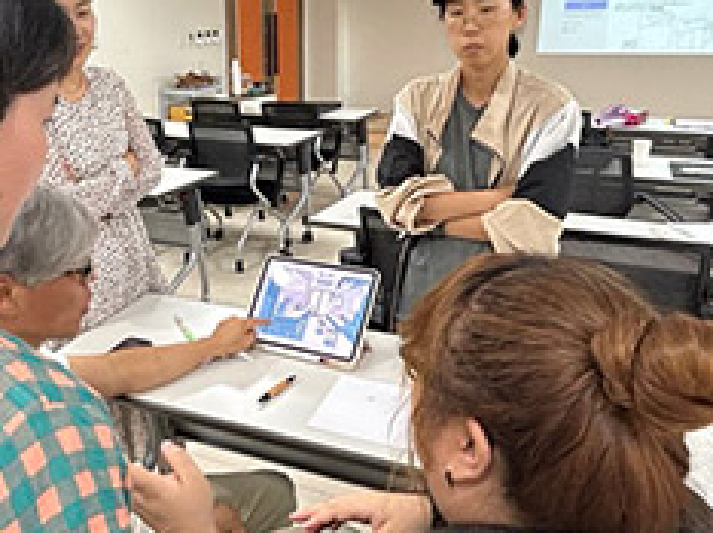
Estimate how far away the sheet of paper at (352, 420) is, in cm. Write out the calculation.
Endpoints: (310, 417), (408, 417)
Physical size ≈ 19.2 cm
Size in the image = 408 - 310 = 98 px
Focal length ≈ 730 px
Depth = focal length × physical size / size in the image = 730 × 19.2 / 98 = 143.0 cm
